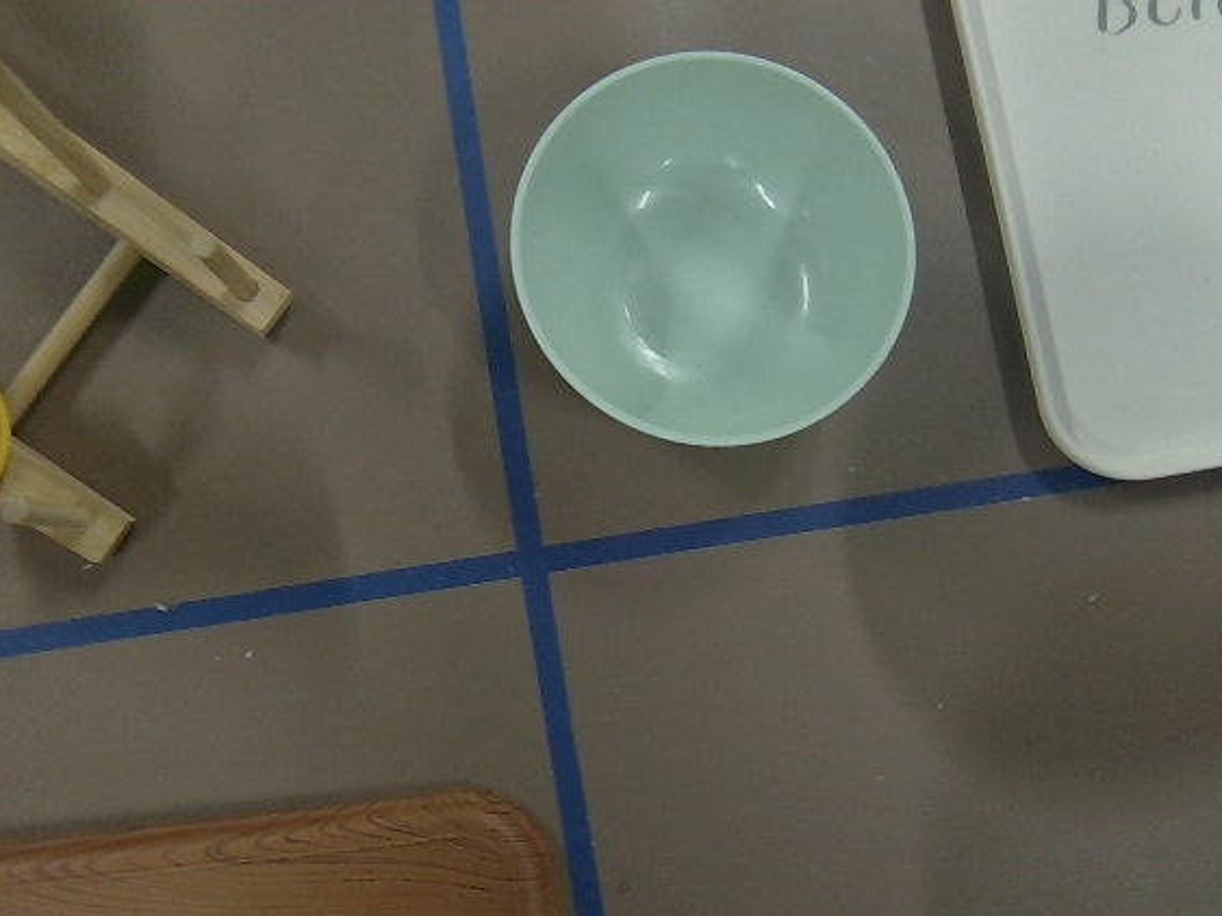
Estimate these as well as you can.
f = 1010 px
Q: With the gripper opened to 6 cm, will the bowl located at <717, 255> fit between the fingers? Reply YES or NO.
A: NO
